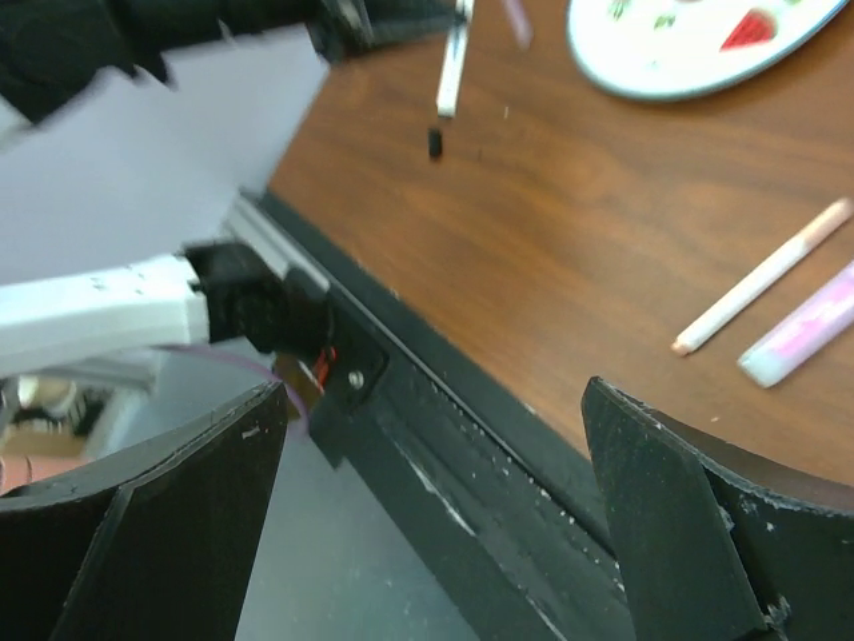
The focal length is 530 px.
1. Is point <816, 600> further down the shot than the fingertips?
Yes.
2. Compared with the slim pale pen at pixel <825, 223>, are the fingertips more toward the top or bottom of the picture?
Bottom.
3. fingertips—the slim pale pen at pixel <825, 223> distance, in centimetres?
27.9 centimetres.
